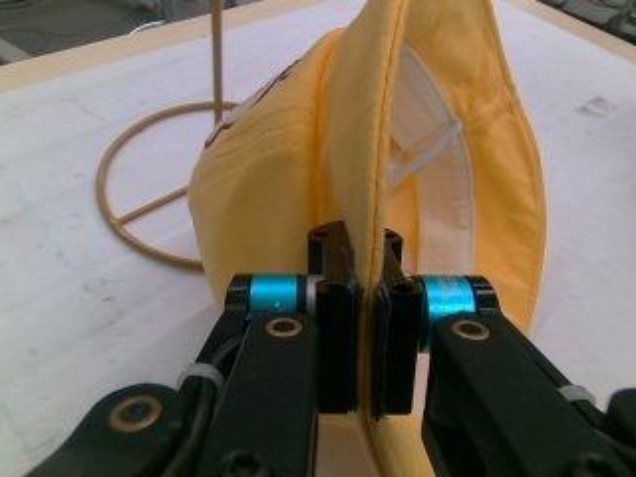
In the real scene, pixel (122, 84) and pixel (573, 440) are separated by 378 mm, point to point.
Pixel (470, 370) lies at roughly 62 mm from the camera.
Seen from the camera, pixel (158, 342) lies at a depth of 215 mm.
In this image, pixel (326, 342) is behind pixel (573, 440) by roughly 34 mm.
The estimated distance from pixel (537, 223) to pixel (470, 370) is 187 mm.
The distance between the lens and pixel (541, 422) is 53 mm.
